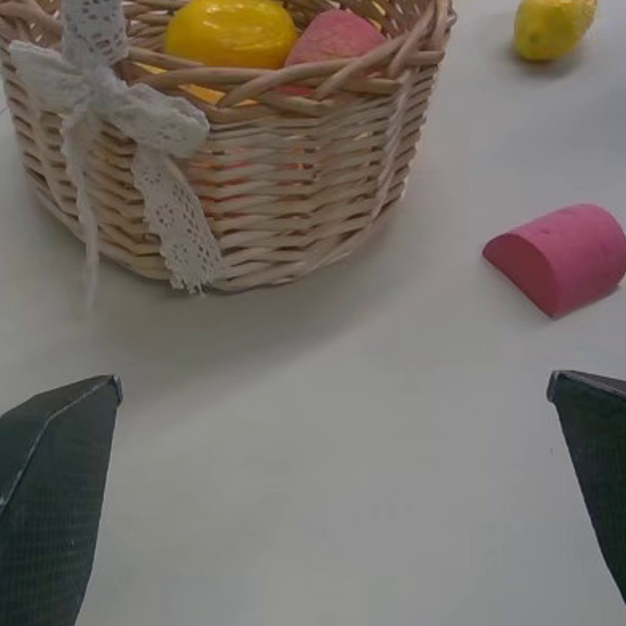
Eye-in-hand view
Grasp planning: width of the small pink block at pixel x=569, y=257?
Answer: 5.3 centimeters
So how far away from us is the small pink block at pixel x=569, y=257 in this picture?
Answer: 28.2 centimeters
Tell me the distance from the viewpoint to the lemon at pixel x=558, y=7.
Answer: 41.3 centimeters
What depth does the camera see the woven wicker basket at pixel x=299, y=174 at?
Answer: 23.2 centimeters
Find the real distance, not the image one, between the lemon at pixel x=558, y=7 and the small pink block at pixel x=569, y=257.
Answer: 23.4 centimeters
